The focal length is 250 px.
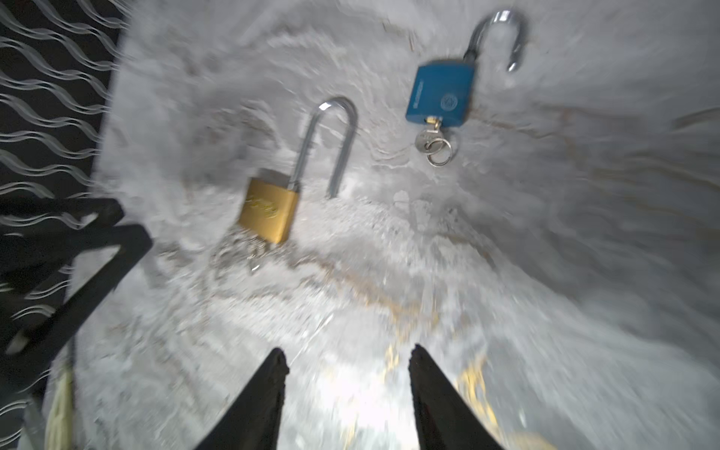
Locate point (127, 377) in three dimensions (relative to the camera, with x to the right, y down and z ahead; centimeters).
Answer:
(-28.4, 19.3, 32.5)

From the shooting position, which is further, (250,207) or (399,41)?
(250,207)

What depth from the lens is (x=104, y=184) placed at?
422mm

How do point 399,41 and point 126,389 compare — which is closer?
point 399,41

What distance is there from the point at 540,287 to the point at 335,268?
0.133 m

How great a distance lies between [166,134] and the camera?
1.137ft

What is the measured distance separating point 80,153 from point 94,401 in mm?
407

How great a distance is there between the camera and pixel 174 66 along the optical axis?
1.168 feet

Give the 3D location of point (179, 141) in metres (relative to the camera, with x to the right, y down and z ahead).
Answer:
(-0.218, -0.094, 0.328)

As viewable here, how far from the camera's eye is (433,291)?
0.167 metres

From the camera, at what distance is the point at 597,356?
128 mm

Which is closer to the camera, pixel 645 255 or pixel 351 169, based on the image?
pixel 645 255

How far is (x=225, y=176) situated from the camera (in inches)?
10.95

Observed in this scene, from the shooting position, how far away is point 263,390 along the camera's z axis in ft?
0.237

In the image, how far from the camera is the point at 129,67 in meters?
0.428

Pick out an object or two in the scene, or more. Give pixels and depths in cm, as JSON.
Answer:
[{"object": "blue padlock", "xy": [440, 96], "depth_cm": 16.5}]

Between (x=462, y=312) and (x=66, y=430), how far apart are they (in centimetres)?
58.1

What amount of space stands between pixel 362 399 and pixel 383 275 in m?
0.084
